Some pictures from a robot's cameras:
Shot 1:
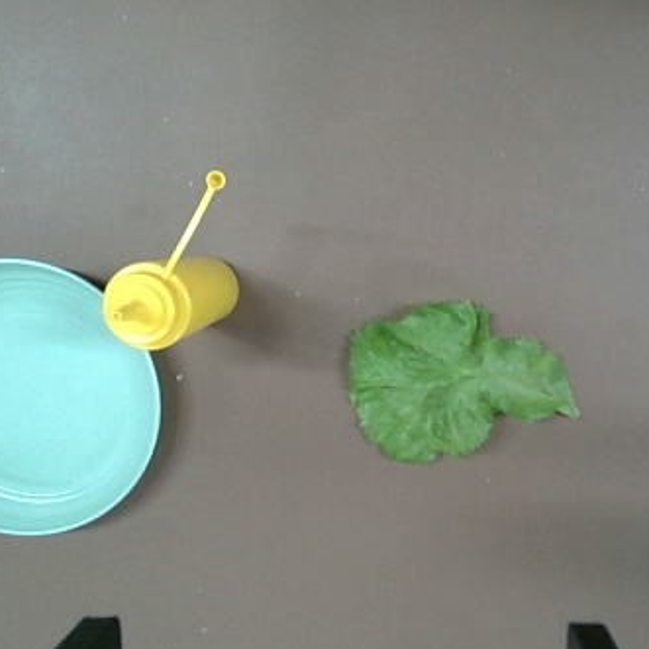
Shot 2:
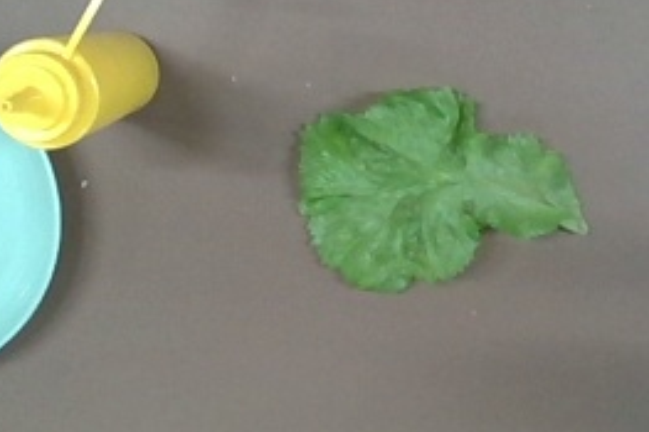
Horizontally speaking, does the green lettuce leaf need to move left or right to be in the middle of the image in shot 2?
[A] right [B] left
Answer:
B
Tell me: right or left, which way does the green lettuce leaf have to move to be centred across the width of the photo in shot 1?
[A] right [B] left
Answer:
B
